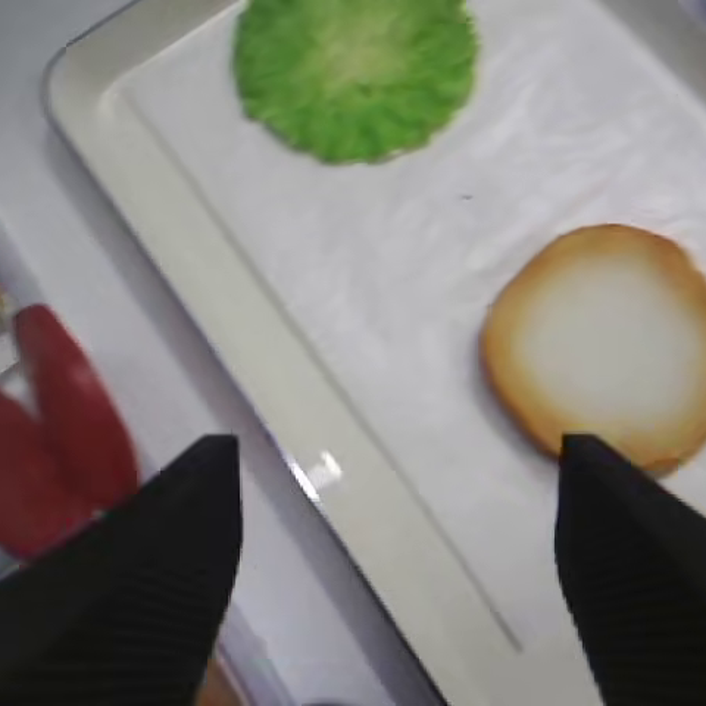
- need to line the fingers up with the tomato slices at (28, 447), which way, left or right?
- Left
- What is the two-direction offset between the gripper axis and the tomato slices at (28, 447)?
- 5.5 in left, then 3.0 in down
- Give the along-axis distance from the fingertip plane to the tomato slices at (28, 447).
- 5.4 in
